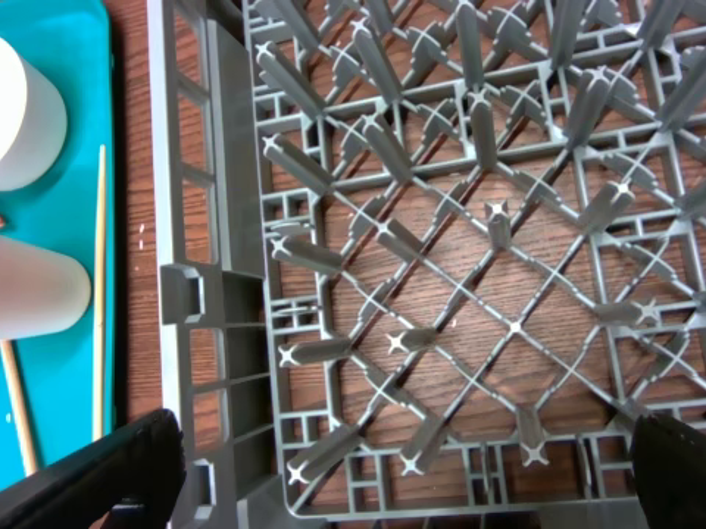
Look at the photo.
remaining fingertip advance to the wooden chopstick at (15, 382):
8 in
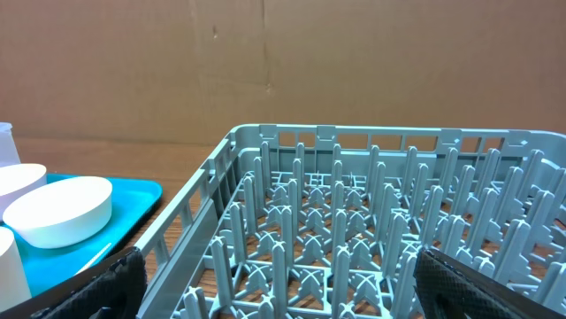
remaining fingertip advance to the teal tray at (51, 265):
7 in
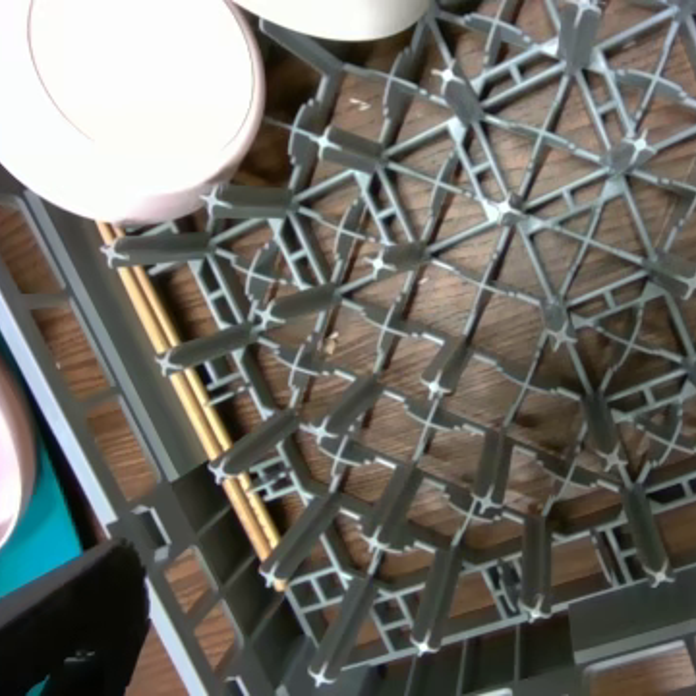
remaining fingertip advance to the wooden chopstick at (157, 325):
9 in
